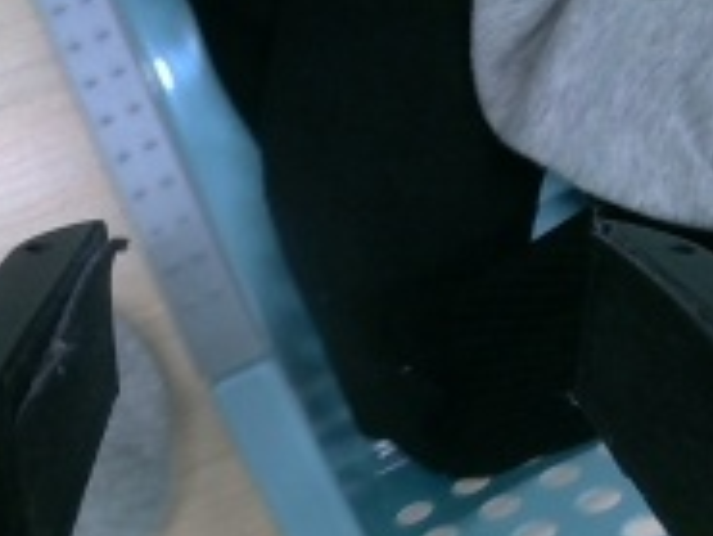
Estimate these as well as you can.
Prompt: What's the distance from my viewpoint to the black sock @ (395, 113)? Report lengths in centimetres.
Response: 20.7 centimetres.

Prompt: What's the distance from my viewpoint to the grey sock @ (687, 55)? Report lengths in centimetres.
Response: 21.0 centimetres.

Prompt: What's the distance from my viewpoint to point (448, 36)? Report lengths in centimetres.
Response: 20.9 centimetres.

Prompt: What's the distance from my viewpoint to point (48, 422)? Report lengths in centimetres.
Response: 7.6 centimetres.

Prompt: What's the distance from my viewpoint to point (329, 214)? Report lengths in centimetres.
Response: 19.7 centimetres.

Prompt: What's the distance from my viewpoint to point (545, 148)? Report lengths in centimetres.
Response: 20.1 centimetres.

